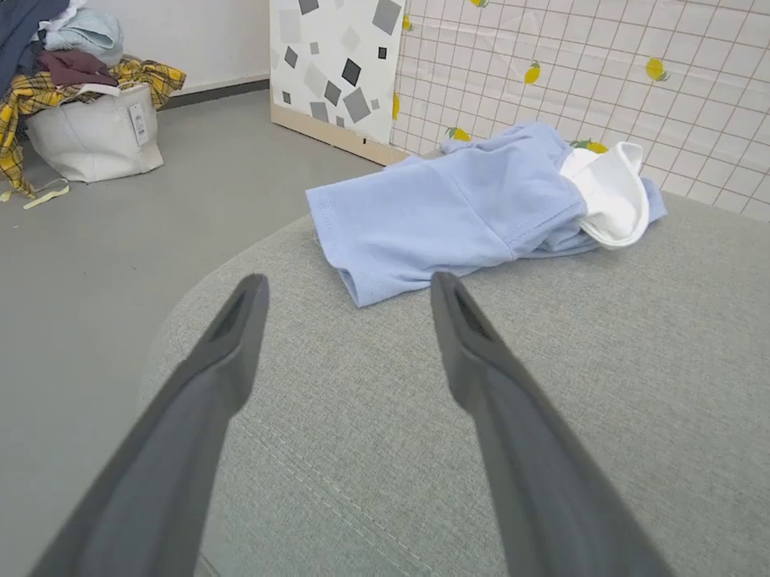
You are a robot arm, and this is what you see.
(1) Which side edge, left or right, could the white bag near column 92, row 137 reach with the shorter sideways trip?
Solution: left
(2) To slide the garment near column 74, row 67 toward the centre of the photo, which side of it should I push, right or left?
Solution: left
